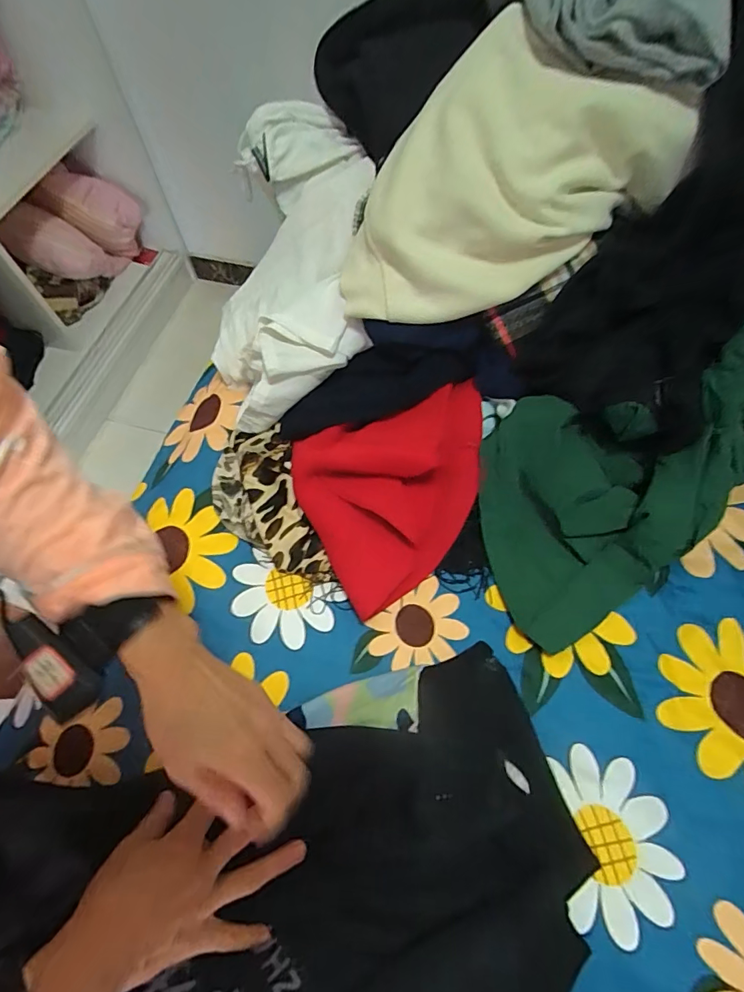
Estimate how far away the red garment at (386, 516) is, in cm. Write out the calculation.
Edges: (294, 496), (481, 415)
Real size ≈ 21.9 cm
Size in the image = sqrt((481 - 294)^2 + (496 - 415)^2) = 204 px
Focal length ≈ 470 px
Depth = focal length * real size / size in the image = 470 * 21.9 / 204 = 50.5 cm
